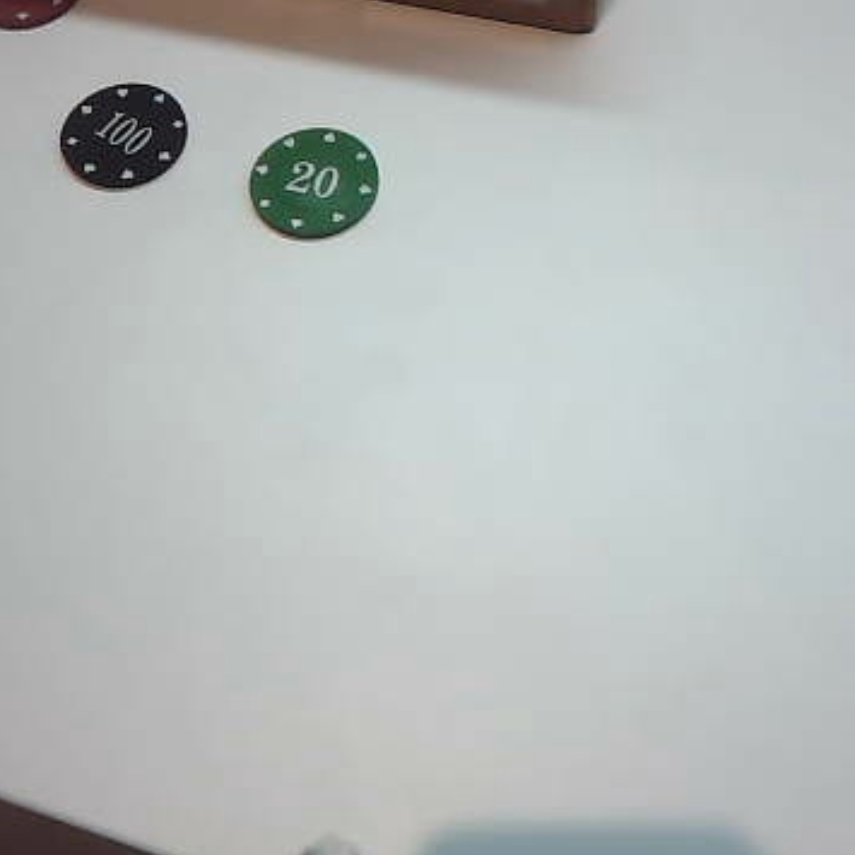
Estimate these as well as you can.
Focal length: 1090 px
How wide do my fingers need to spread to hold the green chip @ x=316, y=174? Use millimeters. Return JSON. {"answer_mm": 37}
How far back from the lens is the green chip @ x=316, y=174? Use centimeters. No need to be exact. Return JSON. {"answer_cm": 33}
